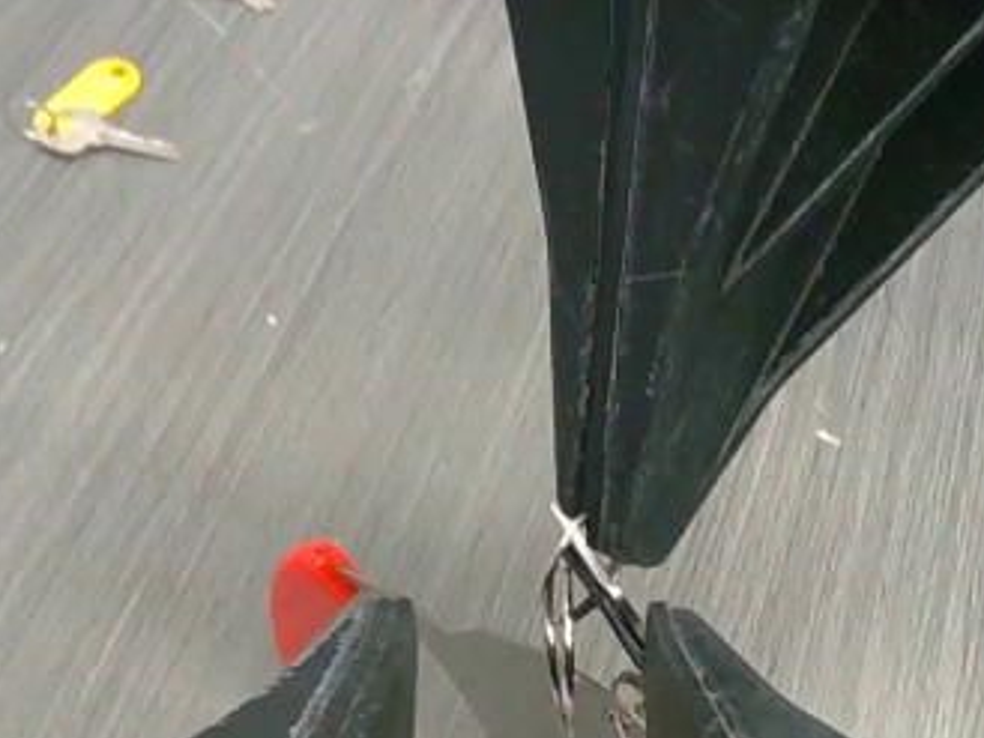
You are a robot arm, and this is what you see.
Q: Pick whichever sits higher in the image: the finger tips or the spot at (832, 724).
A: The finger tips.
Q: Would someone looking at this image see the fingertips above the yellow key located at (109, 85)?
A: No.
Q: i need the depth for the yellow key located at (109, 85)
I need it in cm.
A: 45.9 cm.
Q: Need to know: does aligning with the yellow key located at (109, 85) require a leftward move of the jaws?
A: Yes.
